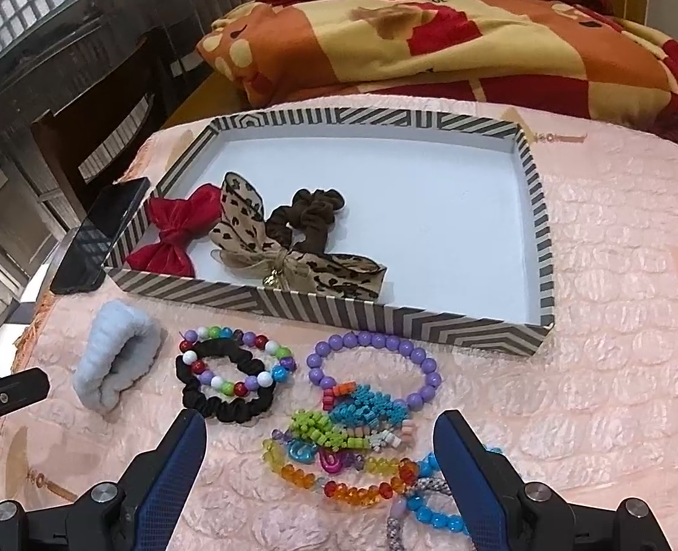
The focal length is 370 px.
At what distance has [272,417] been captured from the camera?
0.679ft

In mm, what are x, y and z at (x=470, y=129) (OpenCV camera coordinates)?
(127, -143, 328)

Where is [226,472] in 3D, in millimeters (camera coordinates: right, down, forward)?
(-65, 112, 188)

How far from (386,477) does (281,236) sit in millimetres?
175

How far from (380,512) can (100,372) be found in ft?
0.640

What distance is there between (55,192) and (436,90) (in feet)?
3.859

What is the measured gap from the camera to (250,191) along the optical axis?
0.262 m

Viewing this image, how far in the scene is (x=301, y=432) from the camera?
0.190 meters

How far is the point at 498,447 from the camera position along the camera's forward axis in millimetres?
179

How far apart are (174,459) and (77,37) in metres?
0.927

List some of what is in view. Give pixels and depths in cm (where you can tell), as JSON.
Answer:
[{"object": "red bow", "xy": [172, 236], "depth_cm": 28.8}, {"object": "leopard bow", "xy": [288, 256], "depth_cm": 25.4}, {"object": "purple bead bracelet", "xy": [374, 364]}, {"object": "fluffy light blue band", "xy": [115, 358]}, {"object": "black phone", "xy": [102, 236], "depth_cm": 33.3}, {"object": "multicolour bead bracelet", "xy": [243, 361]}]

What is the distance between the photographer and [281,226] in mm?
276

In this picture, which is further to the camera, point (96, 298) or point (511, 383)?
point (96, 298)

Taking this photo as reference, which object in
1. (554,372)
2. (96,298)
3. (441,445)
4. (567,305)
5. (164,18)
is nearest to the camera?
(441,445)

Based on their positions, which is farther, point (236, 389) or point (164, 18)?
point (164, 18)

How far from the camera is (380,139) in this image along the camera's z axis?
363 millimetres

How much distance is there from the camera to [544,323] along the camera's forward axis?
190mm

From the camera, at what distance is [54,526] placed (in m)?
0.050
